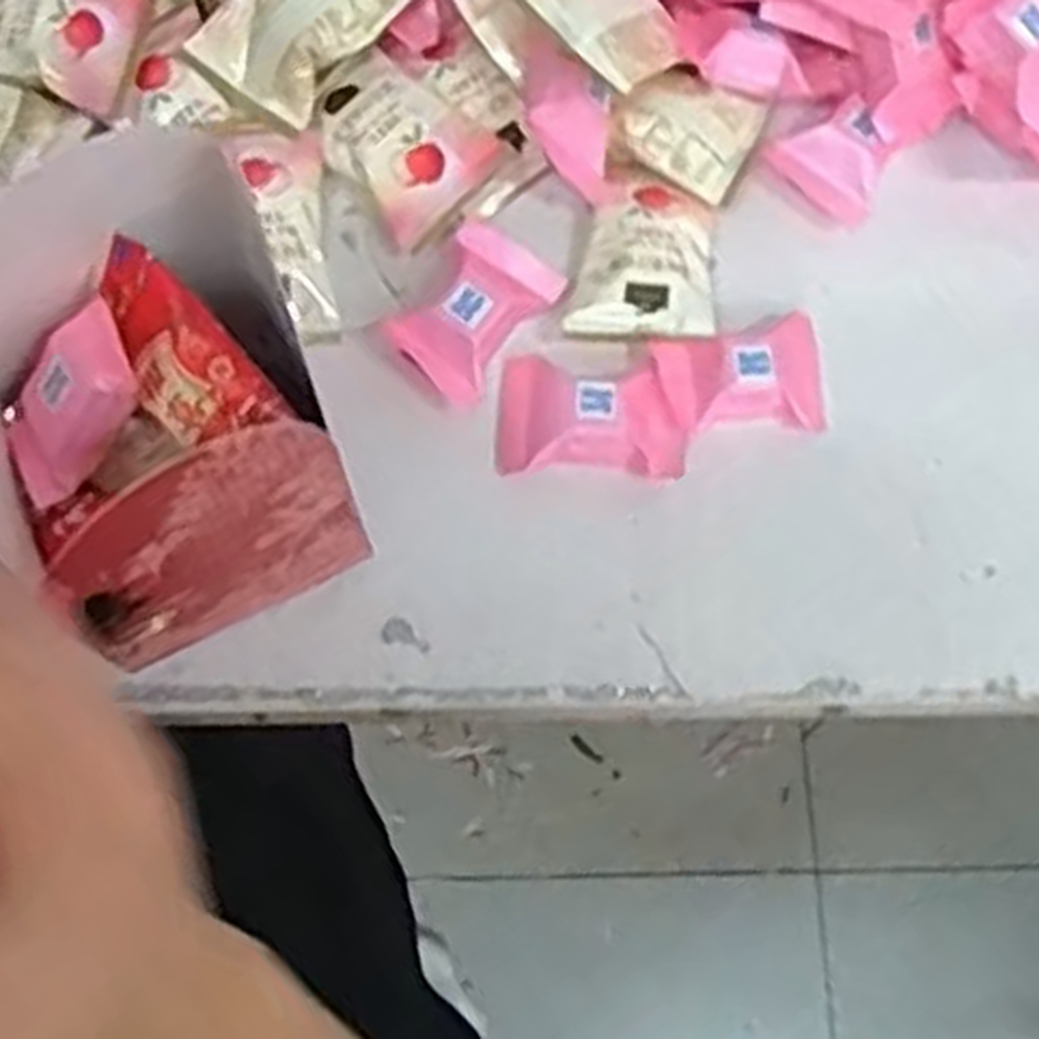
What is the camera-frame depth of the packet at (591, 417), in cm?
39.1
